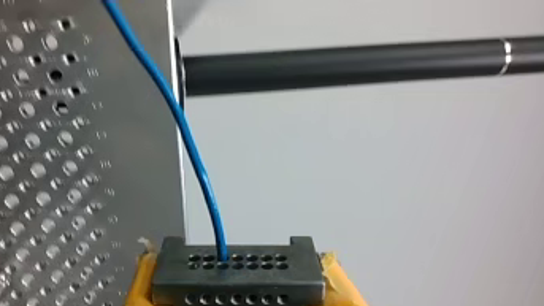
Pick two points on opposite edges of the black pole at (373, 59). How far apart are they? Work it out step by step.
Physical size ≈ 2.5 cm
Opposite edges: (373, 47), (375, 81)
Apparent size = √((375 − 373)² + (81 − 47)²) = 34 px
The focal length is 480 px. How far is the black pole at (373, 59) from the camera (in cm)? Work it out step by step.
Depth = focal length × physical size / apparent size = 480 × 2.5 / 34 = 35.3 cm
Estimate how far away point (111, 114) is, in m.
0.310
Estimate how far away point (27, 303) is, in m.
0.346
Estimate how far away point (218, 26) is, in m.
0.481
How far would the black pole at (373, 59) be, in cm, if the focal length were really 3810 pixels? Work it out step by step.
Depth = focal length × physical size / apparent size = 3810 × 2.5 / 34 = 280.1 cm
